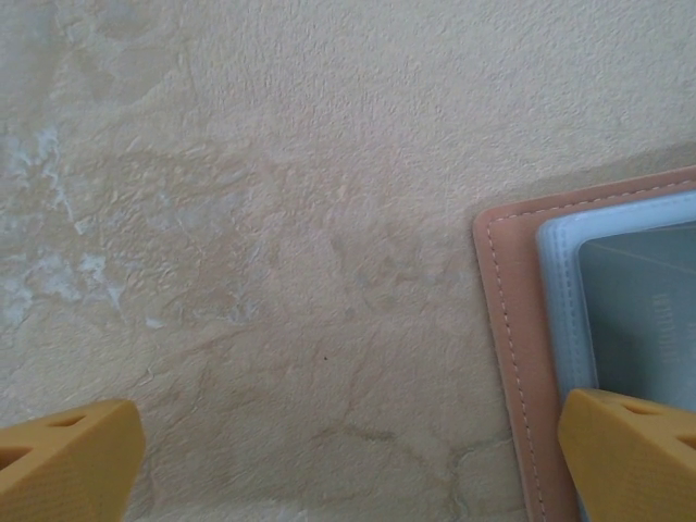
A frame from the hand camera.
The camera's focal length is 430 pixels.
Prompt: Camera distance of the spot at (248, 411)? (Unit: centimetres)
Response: The spot at (248, 411) sits about 10.2 cm away.

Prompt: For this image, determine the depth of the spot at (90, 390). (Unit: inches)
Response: I'd say 4.0 in.

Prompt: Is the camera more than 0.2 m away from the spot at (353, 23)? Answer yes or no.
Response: No

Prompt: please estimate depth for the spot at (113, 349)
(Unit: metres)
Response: It's roughly 0.102 m from the lens.

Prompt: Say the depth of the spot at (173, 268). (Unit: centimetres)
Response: Approximately 10.2 cm.

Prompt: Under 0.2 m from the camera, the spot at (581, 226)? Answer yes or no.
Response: Yes

